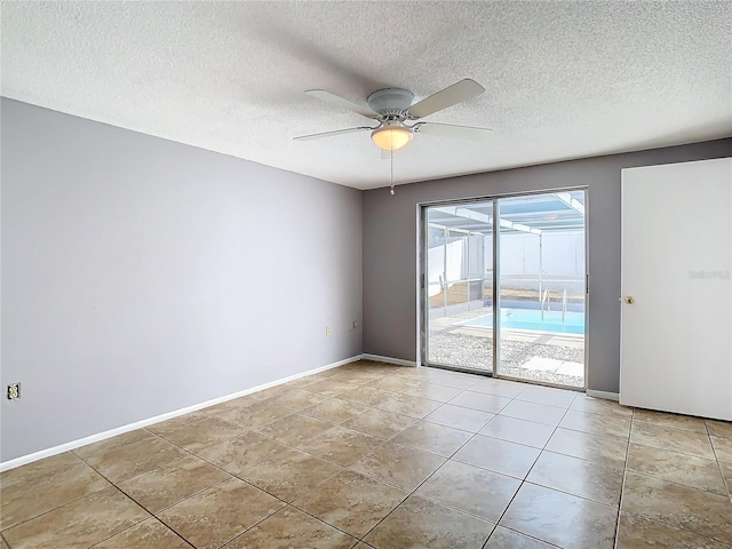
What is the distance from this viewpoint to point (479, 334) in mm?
4922

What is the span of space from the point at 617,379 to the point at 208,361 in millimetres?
3894

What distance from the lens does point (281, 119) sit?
9.65 feet

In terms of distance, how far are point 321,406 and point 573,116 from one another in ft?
10.3

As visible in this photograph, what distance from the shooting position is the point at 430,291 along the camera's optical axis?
5.27 metres

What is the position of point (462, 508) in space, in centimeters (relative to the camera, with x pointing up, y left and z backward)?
(-124, -51, -214)

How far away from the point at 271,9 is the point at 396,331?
4.18 m

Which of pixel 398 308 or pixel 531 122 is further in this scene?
pixel 398 308

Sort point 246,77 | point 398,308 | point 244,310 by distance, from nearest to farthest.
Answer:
point 246,77, point 244,310, point 398,308

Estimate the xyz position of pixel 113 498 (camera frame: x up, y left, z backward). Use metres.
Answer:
(-1.25, 1.41, -2.25)

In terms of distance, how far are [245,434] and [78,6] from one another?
2771 mm

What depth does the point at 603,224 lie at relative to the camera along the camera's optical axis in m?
3.93

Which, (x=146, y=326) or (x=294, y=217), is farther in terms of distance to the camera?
(x=294, y=217)

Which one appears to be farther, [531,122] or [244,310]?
[244,310]

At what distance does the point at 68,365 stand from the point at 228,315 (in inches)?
52.9

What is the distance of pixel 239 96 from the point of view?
2.56 m

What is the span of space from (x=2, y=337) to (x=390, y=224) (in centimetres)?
400

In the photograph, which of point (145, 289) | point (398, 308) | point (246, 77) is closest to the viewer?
point (246, 77)

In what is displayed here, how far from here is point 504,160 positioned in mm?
4125

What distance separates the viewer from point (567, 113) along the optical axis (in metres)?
2.86

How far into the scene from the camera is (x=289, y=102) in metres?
2.63

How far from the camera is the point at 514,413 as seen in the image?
3.51 m

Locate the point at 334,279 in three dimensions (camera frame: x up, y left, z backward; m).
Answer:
(-0.07, 0.41, -5.18)
